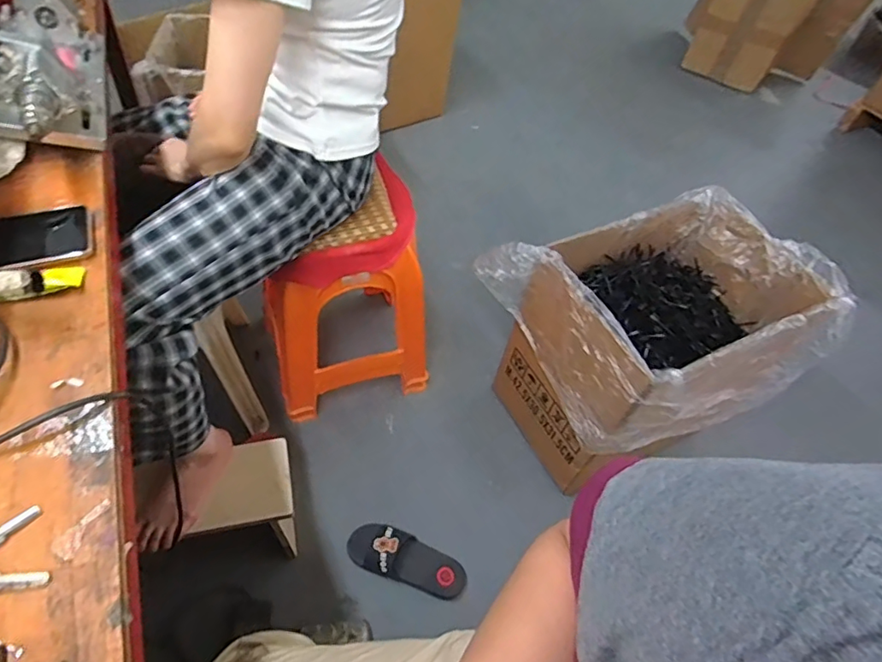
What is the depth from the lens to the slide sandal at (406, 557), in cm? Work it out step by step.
Edge pixels: (349, 537), (467, 581)
Physical size across the view ≈ 24.6 cm
Apparent size = √((467 - 349)² + (581 - 537)²) = 126 px
Focal length ≈ 530 px
Depth = focal length × physical size / apparent size = 530 × 24.6 / 126 = 103.5 cm
